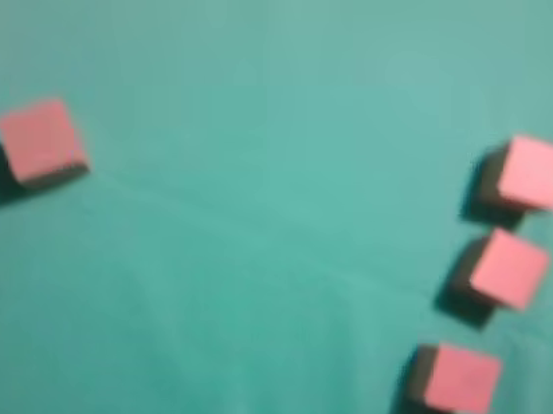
Input: Estimate the pink cube at (x=42, y=144)'s real width, not how big it looks in the image. Give it in inches.
Output: 1.2
Input: Is the block at (x=453, y=381) small enough across to fit a 3 inches opening?
Output: Yes.
Input: How much distance separates the camera from the block at (x=453, y=381) in inches?
Output: 12.1
